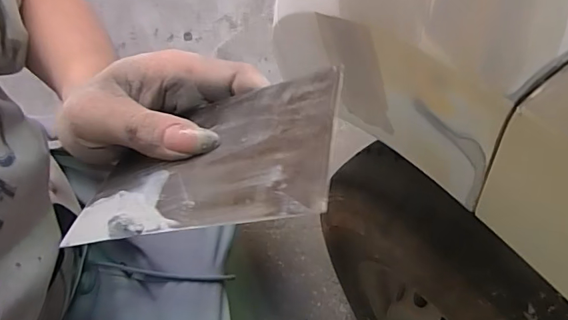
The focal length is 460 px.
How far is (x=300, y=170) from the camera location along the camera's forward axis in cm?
17.6

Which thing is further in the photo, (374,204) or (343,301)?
(343,301)

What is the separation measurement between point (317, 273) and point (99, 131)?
68.5 cm

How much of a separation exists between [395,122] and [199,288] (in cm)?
37.7

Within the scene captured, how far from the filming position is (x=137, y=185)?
0.743 feet

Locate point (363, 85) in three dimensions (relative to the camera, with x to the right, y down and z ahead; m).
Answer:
(0.048, -0.045, 0.277)

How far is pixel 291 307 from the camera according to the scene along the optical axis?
2.744 ft

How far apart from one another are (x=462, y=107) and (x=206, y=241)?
0.43 m

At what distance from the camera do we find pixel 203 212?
19.0 centimetres

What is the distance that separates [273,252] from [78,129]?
666 mm

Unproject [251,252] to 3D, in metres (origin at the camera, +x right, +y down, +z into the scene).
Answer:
(-0.061, 0.173, 0.858)

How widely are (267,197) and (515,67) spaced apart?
0.10m

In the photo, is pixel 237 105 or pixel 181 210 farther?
pixel 237 105

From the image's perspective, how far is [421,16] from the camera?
197 mm

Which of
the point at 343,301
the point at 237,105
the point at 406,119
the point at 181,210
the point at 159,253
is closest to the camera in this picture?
the point at 181,210

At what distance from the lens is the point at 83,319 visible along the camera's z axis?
0.52 m

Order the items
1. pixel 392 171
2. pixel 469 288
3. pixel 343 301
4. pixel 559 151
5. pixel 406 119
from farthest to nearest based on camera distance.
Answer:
pixel 343 301
pixel 392 171
pixel 469 288
pixel 406 119
pixel 559 151

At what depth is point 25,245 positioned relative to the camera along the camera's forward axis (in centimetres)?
40.0

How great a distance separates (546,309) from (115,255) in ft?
1.52

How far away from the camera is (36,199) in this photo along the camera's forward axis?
16.57 inches

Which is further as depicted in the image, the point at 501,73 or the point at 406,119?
the point at 406,119

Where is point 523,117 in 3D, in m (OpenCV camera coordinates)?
(0.086, -0.015, 0.164)

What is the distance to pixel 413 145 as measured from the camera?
0.846 feet
